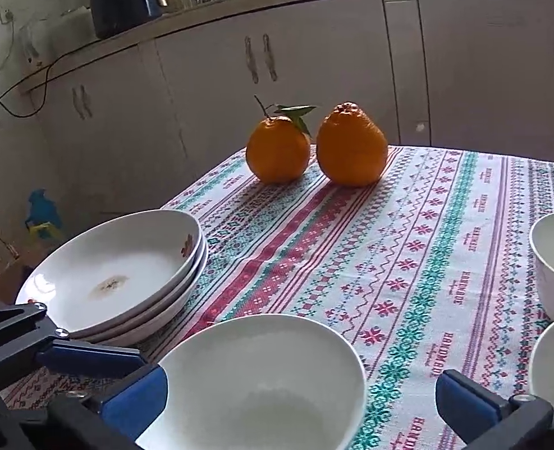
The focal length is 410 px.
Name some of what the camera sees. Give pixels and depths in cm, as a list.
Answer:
- plain white bowl (256, 400): 21.7 cm

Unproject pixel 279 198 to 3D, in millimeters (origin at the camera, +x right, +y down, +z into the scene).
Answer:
(2, -30, 482)

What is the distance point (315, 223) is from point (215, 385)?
22.8 cm

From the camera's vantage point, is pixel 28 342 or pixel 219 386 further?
pixel 219 386

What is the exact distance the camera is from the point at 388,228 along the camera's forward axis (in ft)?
1.259

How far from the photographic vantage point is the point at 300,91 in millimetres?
1157

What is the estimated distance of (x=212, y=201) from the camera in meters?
0.513

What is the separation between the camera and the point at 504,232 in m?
0.340

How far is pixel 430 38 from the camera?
92.0 cm

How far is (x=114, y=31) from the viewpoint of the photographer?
1314 mm

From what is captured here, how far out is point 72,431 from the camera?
0.070m

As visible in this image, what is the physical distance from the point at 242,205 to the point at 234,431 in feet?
1.007

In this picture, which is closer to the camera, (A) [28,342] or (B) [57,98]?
(A) [28,342]

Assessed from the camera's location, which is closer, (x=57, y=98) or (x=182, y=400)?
(x=182, y=400)

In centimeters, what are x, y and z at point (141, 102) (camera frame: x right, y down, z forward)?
(-48.8, -44.8, 141.5)

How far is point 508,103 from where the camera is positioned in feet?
2.979

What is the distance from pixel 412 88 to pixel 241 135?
0.556 meters

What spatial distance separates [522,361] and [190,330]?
0.784ft
